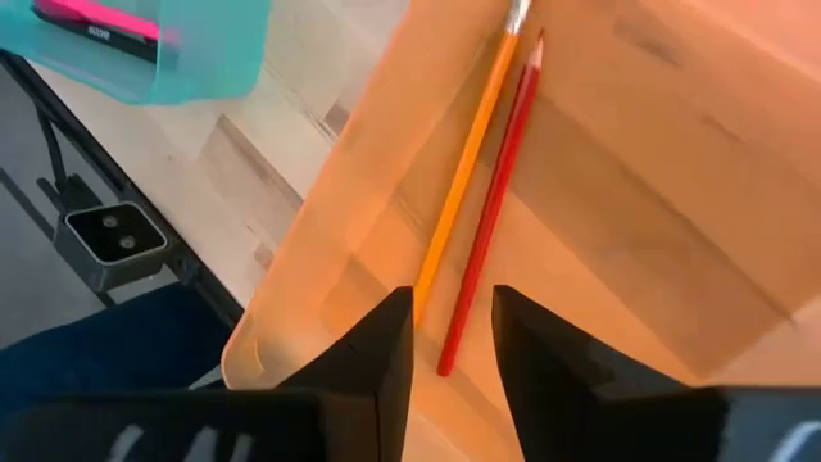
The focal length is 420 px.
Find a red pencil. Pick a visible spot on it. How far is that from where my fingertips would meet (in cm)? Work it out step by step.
Where the fingertips would meet: pixel (458, 302), depth ≈ 10.9 cm
Red pencil: pixel (529, 81), depth ≈ 18.1 cm
Ahead = object depth - fingertip depth = 18.1 - 10.9 = 7.2 cm
Right of the fingertips ≈ 3.8 cm
Down from the fingertips ≈ -8.4 cm
Straight-line distance = √(ahead² + right² + down²) = √(7.2² + 3.8² + (-8.4)²) = 11.7 cm
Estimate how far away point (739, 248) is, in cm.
16.9
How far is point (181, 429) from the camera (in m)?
0.034
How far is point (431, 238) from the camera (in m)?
0.218
